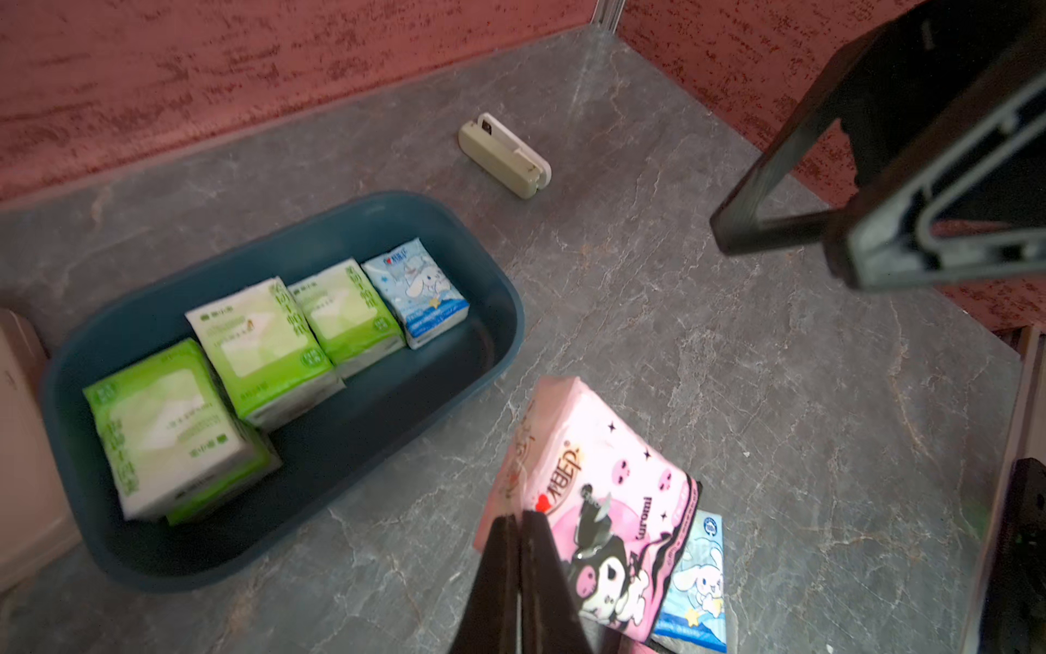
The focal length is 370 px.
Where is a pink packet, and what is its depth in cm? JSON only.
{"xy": [583, 471], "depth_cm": 10.5}
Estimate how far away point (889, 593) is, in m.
0.28
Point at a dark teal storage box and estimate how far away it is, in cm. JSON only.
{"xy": [394, 400], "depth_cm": 27.5}
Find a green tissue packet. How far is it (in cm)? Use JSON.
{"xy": [354, 323], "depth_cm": 26.5}
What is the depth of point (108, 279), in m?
0.28
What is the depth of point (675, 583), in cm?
23.2
